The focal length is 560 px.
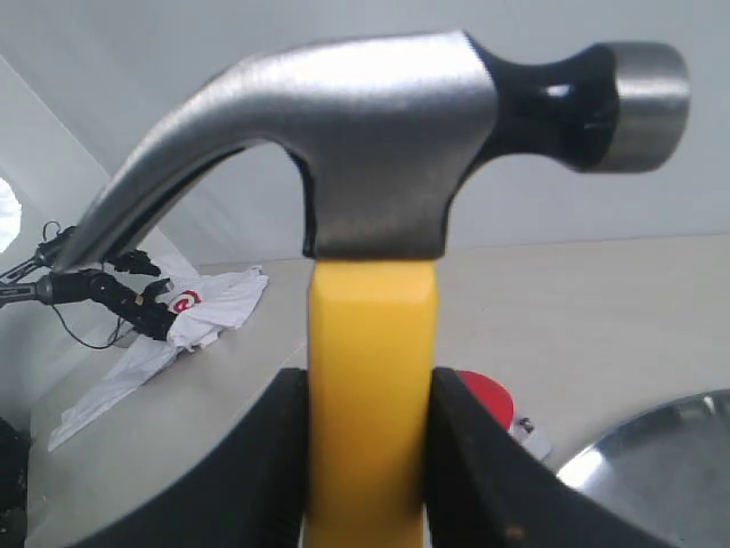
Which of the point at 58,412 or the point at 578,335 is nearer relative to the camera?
the point at 578,335

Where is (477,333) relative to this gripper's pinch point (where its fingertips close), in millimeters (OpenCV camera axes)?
(117, 53, 457)

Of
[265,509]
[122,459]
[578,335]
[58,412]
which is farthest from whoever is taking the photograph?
[58,412]

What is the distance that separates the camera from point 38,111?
4.201 ft

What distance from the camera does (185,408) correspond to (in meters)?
0.919

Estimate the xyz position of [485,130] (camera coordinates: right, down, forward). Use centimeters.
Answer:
(1.8, -1.8, 8.2)

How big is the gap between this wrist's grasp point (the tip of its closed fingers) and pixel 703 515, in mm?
274

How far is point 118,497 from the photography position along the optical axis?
80.6 centimetres

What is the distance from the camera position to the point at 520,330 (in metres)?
0.537

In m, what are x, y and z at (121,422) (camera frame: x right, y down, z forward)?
(-0.452, 0.321, 1.059)

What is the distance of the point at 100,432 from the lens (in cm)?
108.9

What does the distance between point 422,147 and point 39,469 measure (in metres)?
1.340

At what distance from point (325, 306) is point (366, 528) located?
0.135 ft

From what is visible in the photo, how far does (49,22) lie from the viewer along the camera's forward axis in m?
1.032

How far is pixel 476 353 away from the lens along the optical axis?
0.553 m

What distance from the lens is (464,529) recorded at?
0.261 feet

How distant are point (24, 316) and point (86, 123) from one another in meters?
0.501

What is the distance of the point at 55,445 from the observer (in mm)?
1160

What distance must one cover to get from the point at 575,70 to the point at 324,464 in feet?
0.244

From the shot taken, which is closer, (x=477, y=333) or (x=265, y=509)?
(x=265, y=509)

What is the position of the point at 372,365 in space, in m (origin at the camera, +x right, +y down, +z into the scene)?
(0.001, 0.018, 0.090)

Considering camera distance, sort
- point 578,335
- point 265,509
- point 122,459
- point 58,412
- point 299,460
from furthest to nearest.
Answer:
point 58,412 > point 122,459 > point 578,335 > point 299,460 > point 265,509

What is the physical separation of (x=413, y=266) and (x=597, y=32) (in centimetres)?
42.5

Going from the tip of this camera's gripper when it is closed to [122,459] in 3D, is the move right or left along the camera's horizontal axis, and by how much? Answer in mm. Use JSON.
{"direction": "left", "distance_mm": 387}

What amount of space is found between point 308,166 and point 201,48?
787mm

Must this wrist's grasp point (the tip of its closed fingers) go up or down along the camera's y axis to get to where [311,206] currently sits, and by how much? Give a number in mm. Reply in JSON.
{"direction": "up", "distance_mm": 39}
